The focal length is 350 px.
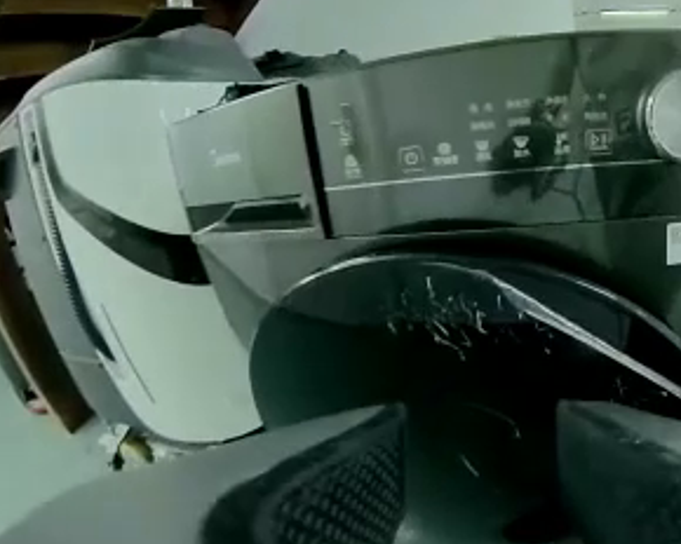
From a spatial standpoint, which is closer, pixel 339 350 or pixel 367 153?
pixel 367 153

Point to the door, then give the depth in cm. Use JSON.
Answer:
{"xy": [480, 345], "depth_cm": 24.2}

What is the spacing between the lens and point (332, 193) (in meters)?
0.316

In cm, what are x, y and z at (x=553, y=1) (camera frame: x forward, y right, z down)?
(123.5, 93.9, -136.4)

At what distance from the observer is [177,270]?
0.711 meters

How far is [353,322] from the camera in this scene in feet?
1.003

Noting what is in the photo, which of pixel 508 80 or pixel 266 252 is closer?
pixel 508 80

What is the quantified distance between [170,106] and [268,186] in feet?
1.590

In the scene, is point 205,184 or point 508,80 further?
point 205,184

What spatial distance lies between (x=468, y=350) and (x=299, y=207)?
19.6cm

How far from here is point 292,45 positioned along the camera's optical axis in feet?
5.876

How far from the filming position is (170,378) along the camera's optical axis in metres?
0.794

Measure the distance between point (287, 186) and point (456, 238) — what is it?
6.39 inches

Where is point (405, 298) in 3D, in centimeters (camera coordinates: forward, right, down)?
(26.7, 4.7, 2.1)

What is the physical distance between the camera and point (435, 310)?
0.254 meters

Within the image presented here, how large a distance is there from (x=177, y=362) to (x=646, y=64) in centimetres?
88.9

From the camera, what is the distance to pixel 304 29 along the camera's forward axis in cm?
172.6

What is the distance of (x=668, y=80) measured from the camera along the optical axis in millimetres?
145
